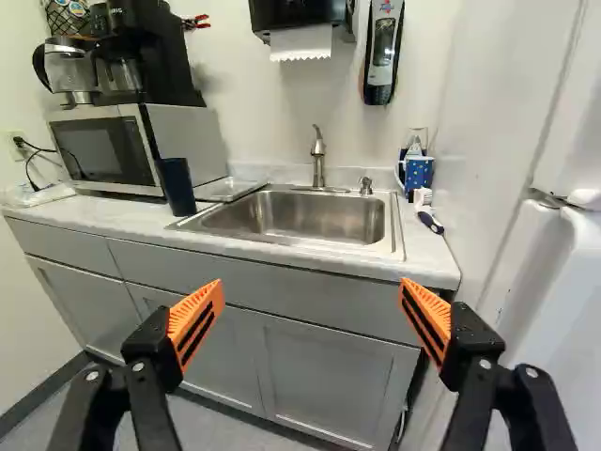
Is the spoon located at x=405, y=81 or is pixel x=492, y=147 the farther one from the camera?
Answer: Not in this picture.
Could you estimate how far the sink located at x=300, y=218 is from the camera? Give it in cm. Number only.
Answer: 93
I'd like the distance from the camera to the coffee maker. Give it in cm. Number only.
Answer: 72
